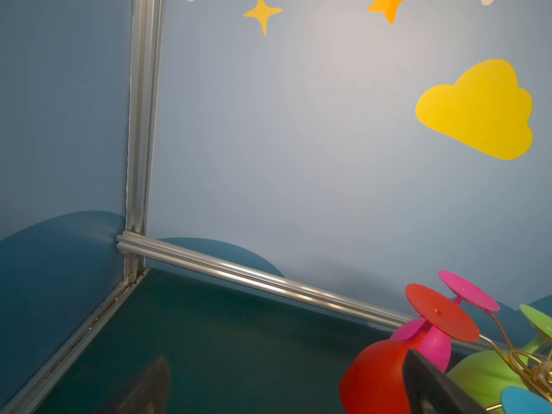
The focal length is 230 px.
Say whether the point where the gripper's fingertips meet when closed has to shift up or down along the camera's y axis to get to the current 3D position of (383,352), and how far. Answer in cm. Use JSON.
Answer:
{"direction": "down", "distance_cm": 10.3}

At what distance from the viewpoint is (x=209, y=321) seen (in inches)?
18.75

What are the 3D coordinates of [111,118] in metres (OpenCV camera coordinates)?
(-0.278, -0.138, 0.421)

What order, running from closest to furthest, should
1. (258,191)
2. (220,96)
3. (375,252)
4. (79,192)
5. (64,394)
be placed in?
(64,394)
(79,192)
(220,96)
(258,191)
(375,252)

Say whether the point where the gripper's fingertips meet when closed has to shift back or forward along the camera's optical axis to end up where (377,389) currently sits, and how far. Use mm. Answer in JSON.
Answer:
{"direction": "forward", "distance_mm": 153}

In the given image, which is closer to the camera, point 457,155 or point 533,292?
point 457,155

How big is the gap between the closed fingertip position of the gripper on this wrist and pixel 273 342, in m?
0.44

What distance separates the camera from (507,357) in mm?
221

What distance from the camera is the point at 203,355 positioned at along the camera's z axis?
41.3 cm

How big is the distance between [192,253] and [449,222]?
1.966 feet

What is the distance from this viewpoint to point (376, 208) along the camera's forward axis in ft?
1.70

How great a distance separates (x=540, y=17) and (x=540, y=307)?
655 mm

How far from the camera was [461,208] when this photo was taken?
1.664 feet

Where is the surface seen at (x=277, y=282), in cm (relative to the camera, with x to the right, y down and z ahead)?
(0.3, 17.4, 54.9)

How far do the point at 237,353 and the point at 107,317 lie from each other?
9.81 inches

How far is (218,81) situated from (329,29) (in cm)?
20.8

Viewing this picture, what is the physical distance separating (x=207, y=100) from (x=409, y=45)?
0.36 metres

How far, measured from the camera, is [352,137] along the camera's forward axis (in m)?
0.47

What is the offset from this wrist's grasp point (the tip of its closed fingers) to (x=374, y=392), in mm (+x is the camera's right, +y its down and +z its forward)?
(110, 137, 155)

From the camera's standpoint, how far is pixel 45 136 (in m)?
0.32

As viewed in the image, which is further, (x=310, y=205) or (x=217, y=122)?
(x=310, y=205)

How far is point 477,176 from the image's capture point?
18.95 inches

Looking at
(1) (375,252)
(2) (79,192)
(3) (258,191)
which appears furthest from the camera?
(1) (375,252)

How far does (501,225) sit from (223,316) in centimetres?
66.3

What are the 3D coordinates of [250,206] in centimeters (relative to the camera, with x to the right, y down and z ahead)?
(-5.6, 0.2, 52.9)

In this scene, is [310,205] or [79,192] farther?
[310,205]

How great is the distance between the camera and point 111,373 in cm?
35.0
